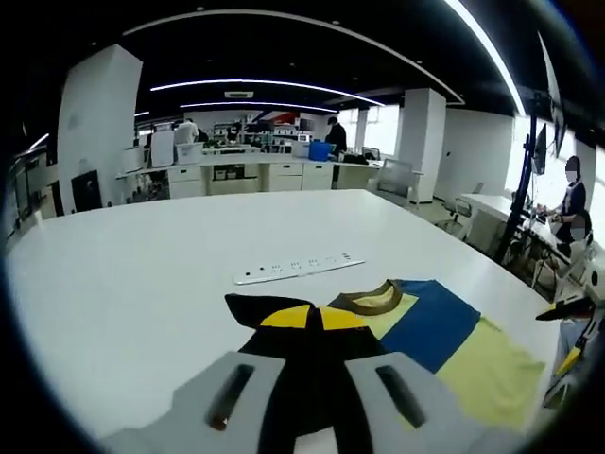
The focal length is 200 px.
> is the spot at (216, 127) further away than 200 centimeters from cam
yes
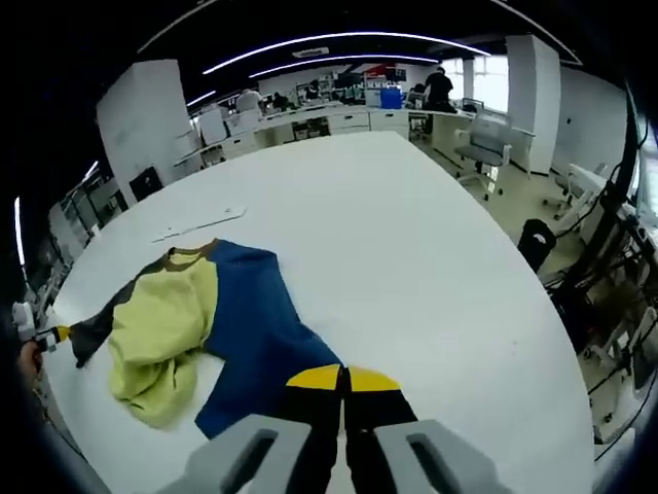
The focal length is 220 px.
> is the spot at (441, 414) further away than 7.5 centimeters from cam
yes
